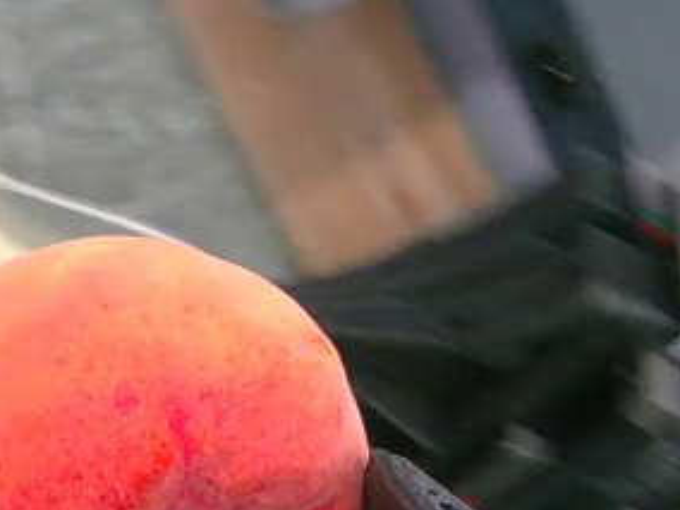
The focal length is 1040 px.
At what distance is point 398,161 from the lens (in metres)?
0.752

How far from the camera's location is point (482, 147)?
0.839 meters

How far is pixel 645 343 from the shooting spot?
0.249 meters

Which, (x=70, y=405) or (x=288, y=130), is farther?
(x=288, y=130)

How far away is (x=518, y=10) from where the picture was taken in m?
0.432

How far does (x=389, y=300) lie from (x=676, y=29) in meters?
0.225

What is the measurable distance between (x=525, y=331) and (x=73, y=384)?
15.2 centimetres

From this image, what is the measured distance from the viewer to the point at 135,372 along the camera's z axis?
0.399 ft

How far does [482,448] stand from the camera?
0.280 metres

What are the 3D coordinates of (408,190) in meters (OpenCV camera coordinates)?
(0.044, -0.044, 0.748)

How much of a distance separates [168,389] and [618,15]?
34.6 cm

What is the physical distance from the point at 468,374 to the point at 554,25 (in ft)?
0.621

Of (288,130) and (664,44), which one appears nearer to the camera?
(664,44)

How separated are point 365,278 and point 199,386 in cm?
16.5

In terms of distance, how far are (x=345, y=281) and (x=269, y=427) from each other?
6.42 inches

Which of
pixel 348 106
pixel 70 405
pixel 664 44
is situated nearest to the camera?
pixel 70 405

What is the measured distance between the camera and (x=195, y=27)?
0.658m

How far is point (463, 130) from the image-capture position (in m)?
0.829

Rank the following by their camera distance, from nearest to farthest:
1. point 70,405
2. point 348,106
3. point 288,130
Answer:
1. point 70,405
2. point 288,130
3. point 348,106

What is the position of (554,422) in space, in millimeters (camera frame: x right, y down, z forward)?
(54, 44, 277)

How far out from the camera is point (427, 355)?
0.277m

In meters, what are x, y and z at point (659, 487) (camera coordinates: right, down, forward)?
(0.082, 0.061, 0.283)
